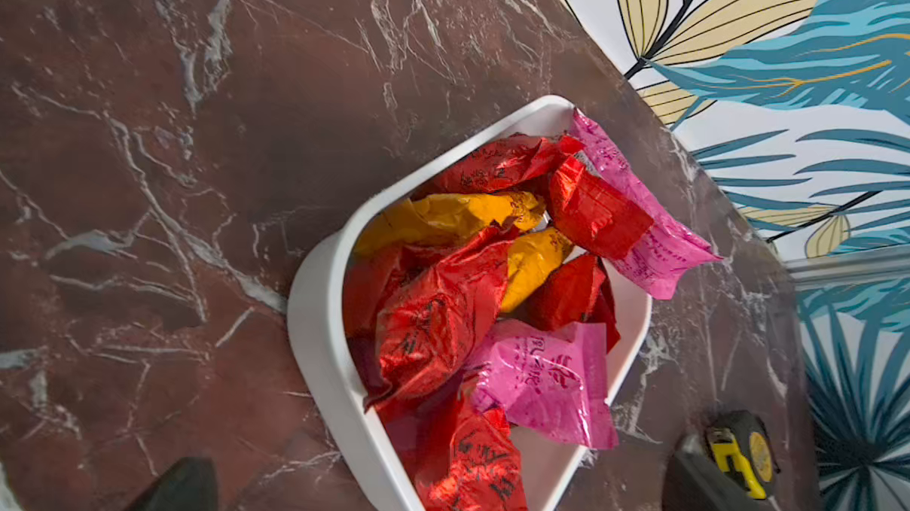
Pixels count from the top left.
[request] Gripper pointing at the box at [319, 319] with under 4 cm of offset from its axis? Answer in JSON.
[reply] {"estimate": false}
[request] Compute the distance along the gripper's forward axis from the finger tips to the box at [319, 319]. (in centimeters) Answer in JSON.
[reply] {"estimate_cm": 9.0}
